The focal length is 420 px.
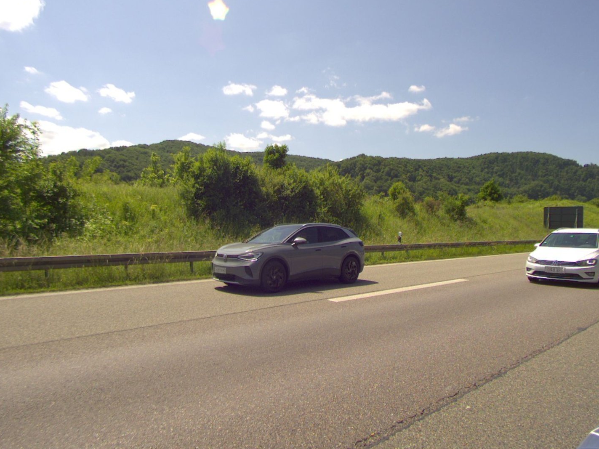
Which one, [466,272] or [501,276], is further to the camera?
[466,272]

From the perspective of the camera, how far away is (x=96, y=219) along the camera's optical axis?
16.9m

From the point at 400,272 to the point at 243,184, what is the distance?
32.3 ft

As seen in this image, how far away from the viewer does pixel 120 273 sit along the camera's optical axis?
35.2 ft

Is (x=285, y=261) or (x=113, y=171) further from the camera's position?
(x=113, y=171)

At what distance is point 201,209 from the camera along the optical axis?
19518 millimetres

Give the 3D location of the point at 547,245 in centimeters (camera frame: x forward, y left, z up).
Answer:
(1276, -721, -61)

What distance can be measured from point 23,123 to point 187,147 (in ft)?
28.7

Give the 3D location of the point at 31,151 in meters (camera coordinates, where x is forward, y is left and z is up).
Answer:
(13.58, 9.10, 2.39)

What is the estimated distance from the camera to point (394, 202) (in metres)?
30.7

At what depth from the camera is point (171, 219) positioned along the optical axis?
1843cm

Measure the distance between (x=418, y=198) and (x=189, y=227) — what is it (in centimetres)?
2096

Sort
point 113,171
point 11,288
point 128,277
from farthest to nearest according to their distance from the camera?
point 113,171, point 128,277, point 11,288

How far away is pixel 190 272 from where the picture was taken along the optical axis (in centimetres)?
1226

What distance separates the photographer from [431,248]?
22.0 meters

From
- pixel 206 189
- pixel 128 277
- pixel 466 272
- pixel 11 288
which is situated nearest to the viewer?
pixel 11 288

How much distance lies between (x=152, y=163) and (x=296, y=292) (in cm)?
2183

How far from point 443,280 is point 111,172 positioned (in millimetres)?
21569

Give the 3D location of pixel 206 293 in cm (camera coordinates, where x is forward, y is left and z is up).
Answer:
(925, 210, -148)

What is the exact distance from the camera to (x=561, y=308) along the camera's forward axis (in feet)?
26.7

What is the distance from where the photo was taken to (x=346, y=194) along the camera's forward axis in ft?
85.5

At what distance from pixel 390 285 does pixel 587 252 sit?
18.0ft

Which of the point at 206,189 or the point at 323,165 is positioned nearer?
the point at 206,189
